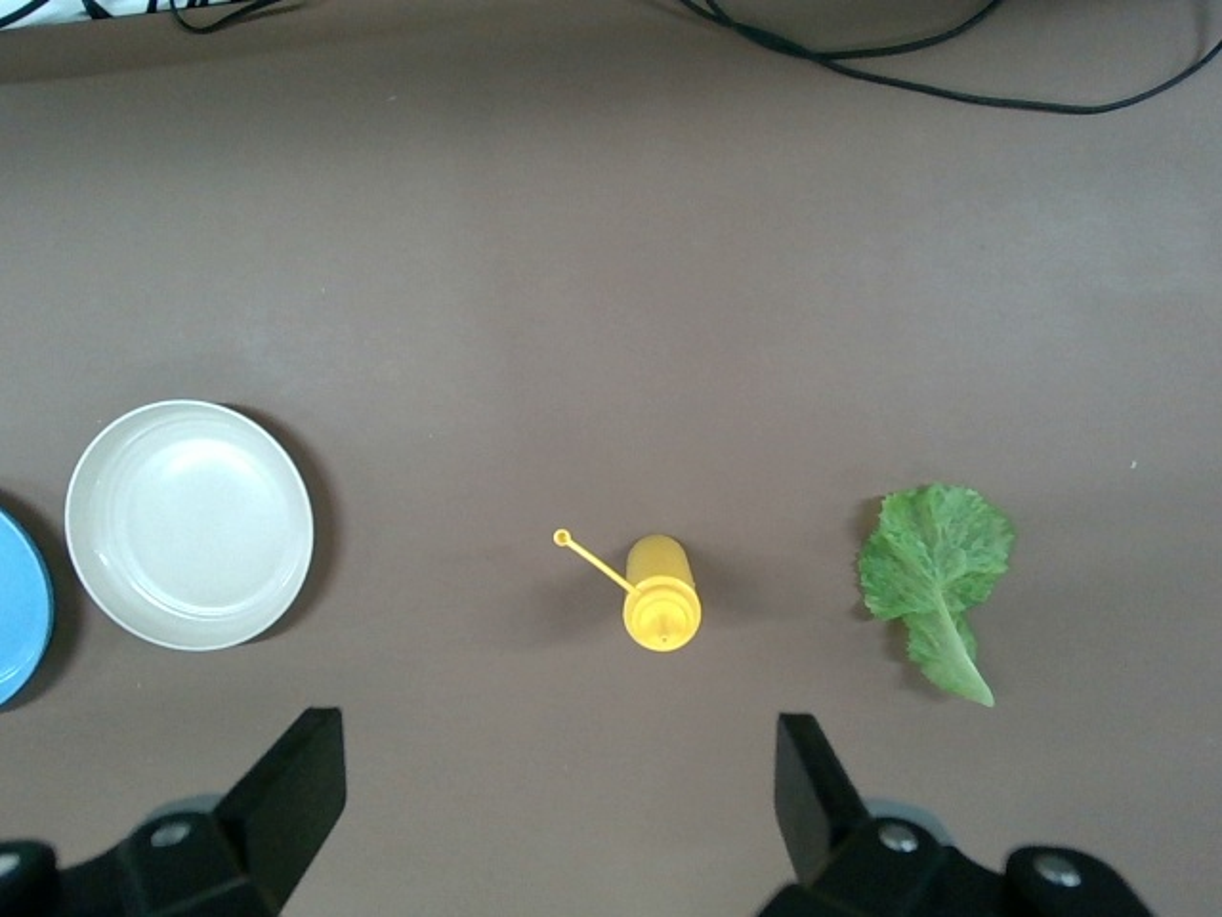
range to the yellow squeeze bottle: 443 millimeters
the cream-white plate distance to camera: 591 millimeters
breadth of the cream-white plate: 193 millimeters
